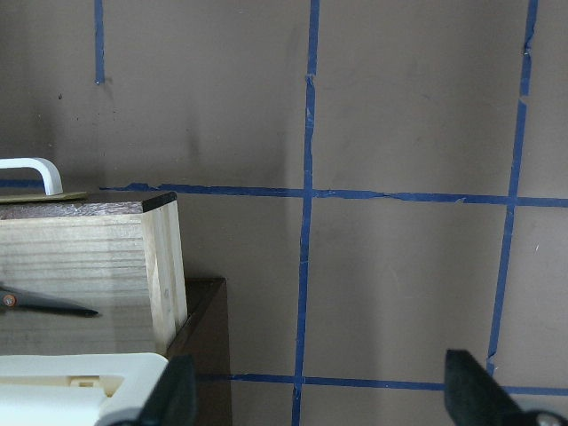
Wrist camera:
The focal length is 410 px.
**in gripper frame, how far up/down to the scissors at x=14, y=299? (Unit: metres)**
0.047 metres down

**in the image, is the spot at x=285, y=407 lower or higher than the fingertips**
lower

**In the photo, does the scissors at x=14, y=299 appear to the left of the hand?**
yes

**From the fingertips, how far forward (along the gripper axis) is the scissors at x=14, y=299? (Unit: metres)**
0.218 metres

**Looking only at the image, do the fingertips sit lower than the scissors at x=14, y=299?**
yes

